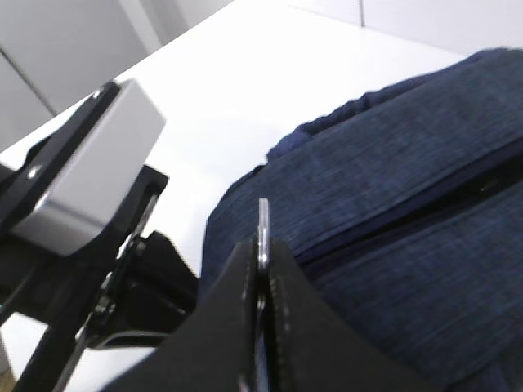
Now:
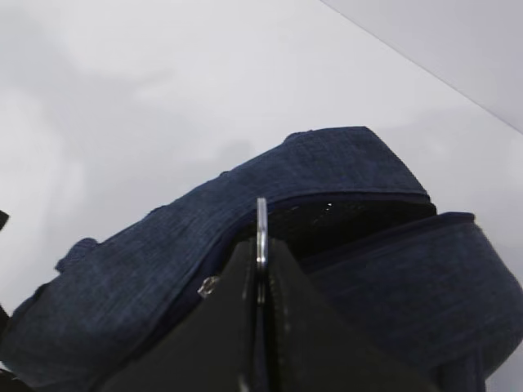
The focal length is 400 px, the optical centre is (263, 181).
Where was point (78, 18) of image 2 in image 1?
[170, 90]
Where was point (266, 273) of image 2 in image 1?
on the gripper
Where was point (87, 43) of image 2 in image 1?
[180, 107]
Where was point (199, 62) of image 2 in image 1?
[276, 101]
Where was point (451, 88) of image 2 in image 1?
out of view
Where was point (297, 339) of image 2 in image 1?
on the gripper
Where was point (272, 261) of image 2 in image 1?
on the gripper
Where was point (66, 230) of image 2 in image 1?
[185, 254]
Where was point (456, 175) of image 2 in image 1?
out of view
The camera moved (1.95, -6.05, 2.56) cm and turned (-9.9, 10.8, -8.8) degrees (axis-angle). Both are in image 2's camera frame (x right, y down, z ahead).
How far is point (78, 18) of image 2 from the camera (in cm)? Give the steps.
In image 1: (170, 90)
Lens distortion: small
Without the rotation = (170, 90) rotated by (9.9, -10.8, 8.8) degrees = (100, -17)
Parallax in y = -17 − 18 = -35 px
Pixels from centre = -17 − 181 = -198 px
Depth = (focal length × move down − pixels from centre × move ahead) ÷ parallax = (400 × (-6.05) − (-198) × 2.56) ÷ (-35) = (-2420 − (-506.88)) ÷ (-35) = -1913.12 ÷ (-35) = 54.7 cm
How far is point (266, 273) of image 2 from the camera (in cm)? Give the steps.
In image 1: it moves with the camera, so can't triangulate
Depth ≈ 10.2 cm
